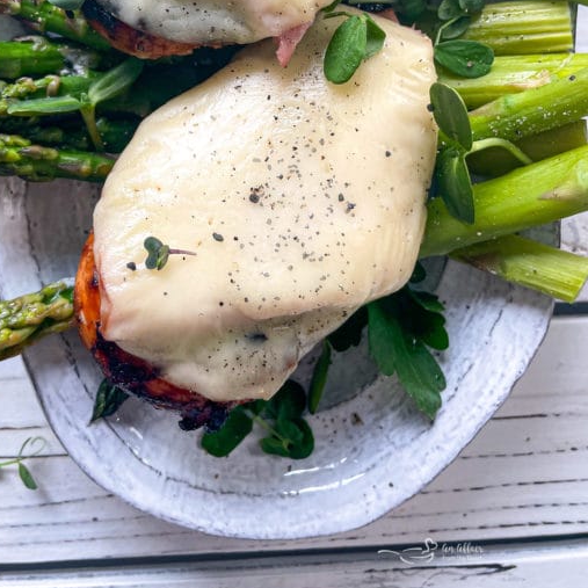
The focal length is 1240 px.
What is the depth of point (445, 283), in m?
0.441
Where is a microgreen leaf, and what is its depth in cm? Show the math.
Position in the image: (405, 357)
Endpoints: (369, 304), (438, 407)
Size in pixels = √((438 − 369)² + (407 − 304)²) = 124 px
Physical size ≈ 4.2 cm
Distance = focal length × physical size / size in pixels = 1240 × 4.2 / 124 = 42.0 cm
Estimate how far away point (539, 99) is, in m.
0.409
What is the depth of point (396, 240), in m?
0.391
